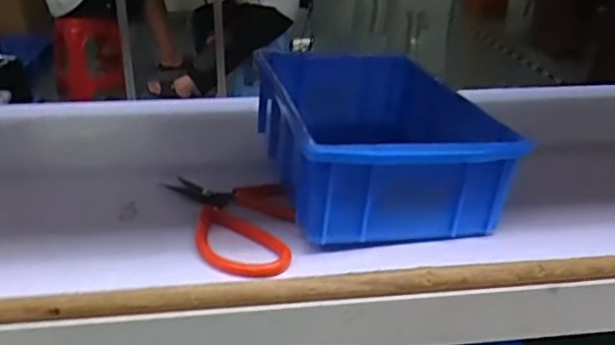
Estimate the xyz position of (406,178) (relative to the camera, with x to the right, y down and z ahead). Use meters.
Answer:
(0.055, 0.003, 0.334)

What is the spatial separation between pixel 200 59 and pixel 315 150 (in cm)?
267.3

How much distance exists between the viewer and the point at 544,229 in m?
0.545

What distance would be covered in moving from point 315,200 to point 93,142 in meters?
0.337

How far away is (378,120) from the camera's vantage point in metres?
0.508

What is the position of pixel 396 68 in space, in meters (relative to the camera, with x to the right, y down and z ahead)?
(0.073, -0.086, 0.495)

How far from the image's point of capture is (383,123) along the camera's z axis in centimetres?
51.0

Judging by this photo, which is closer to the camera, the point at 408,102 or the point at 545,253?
the point at 408,102

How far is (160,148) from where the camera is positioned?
58.9cm

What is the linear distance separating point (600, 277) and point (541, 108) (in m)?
0.375

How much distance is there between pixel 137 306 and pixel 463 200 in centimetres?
19.3

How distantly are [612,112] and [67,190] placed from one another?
56.4 centimetres

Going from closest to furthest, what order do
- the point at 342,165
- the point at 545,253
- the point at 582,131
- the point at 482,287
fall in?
the point at 342,165
the point at 482,287
the point at 545,253
the point at 582,131

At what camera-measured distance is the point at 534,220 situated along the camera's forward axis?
54.6 cm

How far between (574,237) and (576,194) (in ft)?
0.130

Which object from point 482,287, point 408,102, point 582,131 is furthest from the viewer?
point 582,131

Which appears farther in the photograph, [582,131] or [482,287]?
[582,131]

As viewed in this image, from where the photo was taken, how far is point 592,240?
53.0 centimetres

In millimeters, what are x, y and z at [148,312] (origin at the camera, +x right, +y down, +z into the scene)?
(-85, 74, 320)

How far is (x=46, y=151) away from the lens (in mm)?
582

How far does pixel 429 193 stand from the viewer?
0.345 meters

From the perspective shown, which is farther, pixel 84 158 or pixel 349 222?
pixel 84 158

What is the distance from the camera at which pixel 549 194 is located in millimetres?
534
